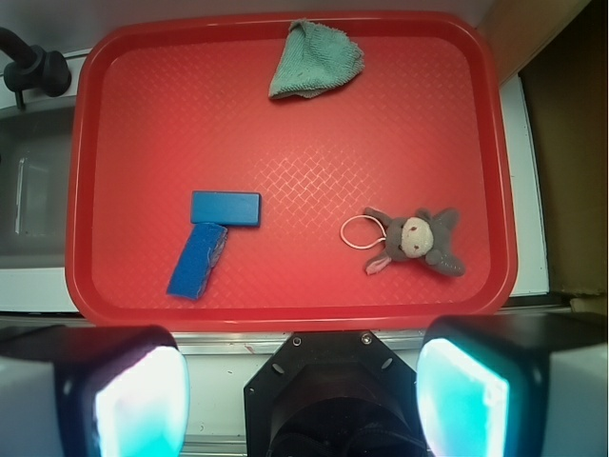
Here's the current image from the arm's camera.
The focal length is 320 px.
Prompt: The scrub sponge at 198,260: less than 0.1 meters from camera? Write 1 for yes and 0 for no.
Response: 0

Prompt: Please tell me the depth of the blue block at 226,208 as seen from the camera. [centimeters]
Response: 29 centimeters

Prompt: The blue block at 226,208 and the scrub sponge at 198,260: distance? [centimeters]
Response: 5 centimeters

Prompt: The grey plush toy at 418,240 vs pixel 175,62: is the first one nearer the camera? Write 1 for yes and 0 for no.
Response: 1

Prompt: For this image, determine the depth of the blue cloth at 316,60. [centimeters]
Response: 30 centimeters

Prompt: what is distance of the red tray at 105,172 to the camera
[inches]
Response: 12 inches

